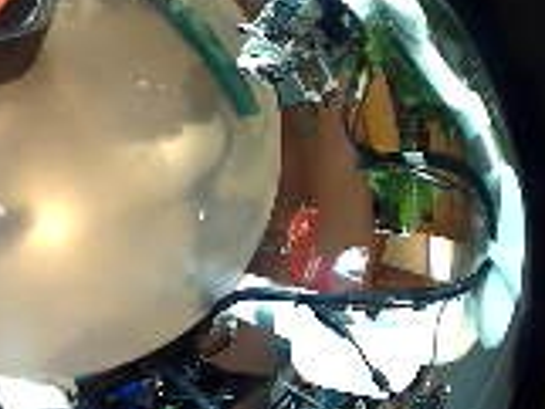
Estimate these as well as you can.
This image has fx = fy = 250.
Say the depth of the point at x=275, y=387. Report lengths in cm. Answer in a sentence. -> The camera's distance to the point at x=275, y=387 comes out to 288.0 centimeters.
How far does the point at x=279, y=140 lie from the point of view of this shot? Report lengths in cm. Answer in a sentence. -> The point at x=279, y=140 has a depth from the camera of 65.0 centimeters.
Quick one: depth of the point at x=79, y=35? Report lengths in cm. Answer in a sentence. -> From the lens, the point at x=79, y=35 is about 24.8 centimeters away.
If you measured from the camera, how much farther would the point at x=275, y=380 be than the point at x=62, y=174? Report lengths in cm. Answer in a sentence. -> The front-to-back separation from the point at x=62, y=174 back to the point at x=275, y=380 is 260.7 centimeters.
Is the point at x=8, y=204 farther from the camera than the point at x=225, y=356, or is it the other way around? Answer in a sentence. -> Seen from the camera, of the point at x=8, y=204 and the point at x=225, y=356 the further one is the point at x=225, y=356.
